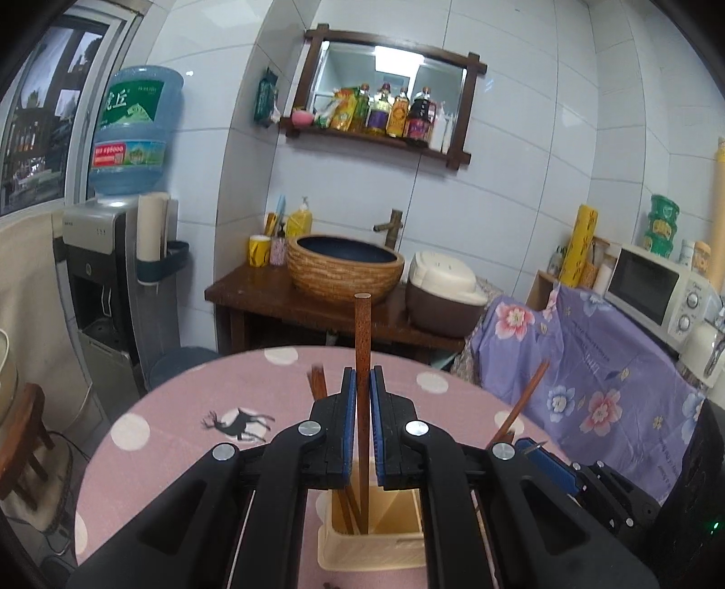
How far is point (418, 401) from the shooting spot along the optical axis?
0.493 meters

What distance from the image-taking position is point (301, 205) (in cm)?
104.6

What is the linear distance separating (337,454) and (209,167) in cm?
85.6

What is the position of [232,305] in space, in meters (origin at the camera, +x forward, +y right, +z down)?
(0.745, -0.380, 0.003)

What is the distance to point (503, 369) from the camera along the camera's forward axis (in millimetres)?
725

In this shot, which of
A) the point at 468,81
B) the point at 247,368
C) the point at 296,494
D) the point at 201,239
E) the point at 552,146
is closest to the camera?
the point at 296,494

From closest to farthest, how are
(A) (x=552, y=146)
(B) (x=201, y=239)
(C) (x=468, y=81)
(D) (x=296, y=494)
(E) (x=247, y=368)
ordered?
(D) (x=296, y=494), (E) (x=247, y=368), (B) (x=201, y=239), (C) (x=468, y=81), (A) (x=552, y=146)

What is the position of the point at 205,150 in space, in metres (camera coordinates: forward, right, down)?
(0.631, -0.465, -0.453)

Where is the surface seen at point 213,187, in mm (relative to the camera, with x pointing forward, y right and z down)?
(678, -439, -342)

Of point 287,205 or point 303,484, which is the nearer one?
point 303,484

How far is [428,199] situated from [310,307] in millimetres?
664

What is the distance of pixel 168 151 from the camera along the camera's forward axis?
619mm

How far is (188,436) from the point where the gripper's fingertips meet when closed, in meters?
0.339

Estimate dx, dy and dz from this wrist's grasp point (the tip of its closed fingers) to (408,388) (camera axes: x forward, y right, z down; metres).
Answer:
(0.394, 0.087, 0.131)

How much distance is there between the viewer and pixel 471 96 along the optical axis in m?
0.839

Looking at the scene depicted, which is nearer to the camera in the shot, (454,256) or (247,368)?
(247,368)

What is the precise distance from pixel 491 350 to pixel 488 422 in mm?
326

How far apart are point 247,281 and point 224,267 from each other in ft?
0.331

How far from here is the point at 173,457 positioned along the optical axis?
26.4 cm

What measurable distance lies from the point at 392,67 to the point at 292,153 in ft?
1.874

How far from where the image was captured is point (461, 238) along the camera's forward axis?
1112 millimetres

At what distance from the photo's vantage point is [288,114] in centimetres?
91.5

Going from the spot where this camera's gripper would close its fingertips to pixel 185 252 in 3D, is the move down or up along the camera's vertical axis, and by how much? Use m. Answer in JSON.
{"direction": "up", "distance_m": 0.187}

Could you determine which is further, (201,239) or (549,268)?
(549,268)

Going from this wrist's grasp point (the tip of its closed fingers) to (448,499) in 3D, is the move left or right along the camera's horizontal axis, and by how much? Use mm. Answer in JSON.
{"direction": "right", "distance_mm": 20}

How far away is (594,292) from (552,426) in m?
0.552

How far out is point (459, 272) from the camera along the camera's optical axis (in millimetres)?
713
